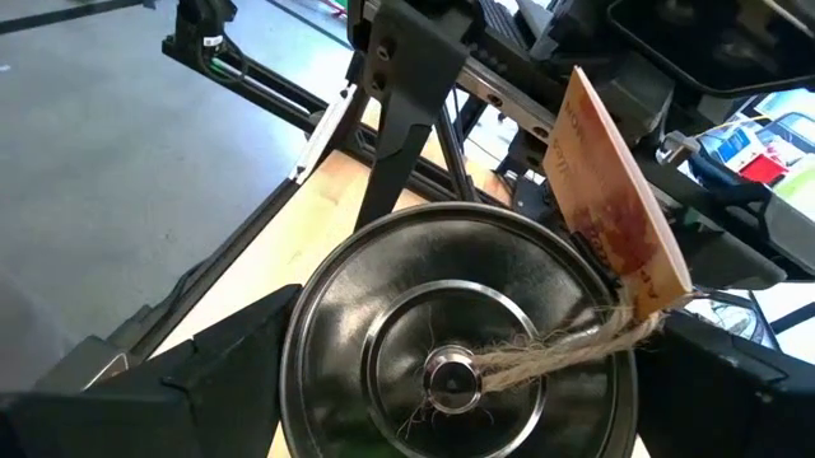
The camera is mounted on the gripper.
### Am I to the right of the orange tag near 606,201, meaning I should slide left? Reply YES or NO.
NO

